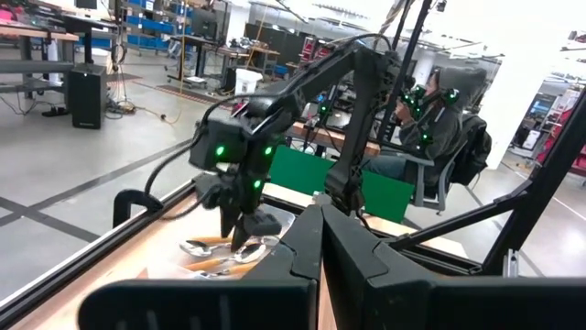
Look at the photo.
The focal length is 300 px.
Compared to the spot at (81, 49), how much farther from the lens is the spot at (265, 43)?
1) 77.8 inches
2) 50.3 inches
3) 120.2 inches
2)
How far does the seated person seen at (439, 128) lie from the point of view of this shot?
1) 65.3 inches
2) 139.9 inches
1)
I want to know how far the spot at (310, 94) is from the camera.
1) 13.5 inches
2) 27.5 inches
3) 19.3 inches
3)
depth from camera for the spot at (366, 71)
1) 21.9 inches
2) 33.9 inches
1)
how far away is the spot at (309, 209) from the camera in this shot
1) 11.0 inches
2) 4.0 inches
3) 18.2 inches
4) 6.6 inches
2)
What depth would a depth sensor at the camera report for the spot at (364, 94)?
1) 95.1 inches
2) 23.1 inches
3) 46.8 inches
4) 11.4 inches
2)
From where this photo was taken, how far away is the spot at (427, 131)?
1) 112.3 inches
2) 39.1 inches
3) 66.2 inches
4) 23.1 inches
3)
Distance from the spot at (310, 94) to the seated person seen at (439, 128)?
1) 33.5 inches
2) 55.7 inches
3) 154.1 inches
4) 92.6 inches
2)
